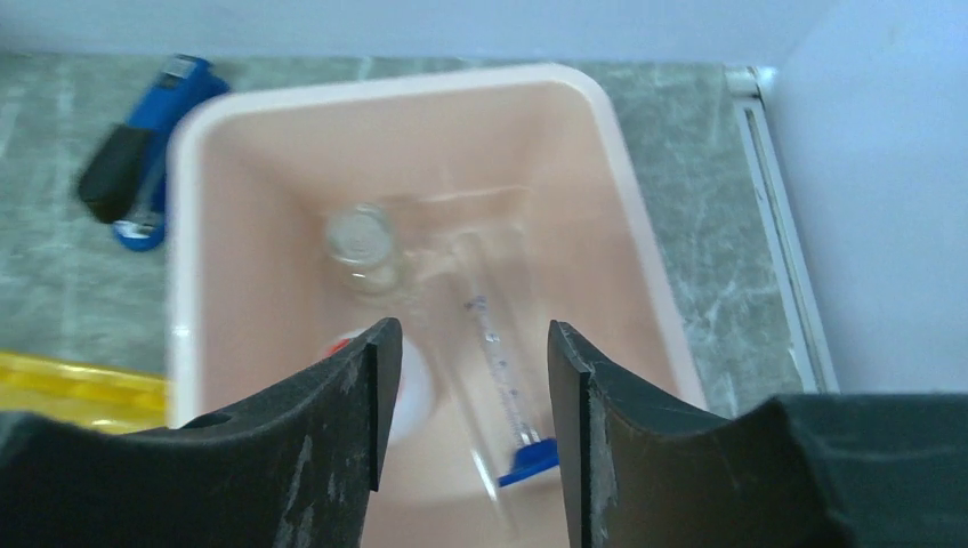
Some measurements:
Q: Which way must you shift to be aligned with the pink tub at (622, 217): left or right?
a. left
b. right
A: b. right
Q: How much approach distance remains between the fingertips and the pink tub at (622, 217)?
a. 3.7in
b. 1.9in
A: a. 3.7in
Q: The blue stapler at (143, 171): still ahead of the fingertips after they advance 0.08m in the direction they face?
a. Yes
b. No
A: a. Yes
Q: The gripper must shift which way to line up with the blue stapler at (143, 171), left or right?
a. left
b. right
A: a. left
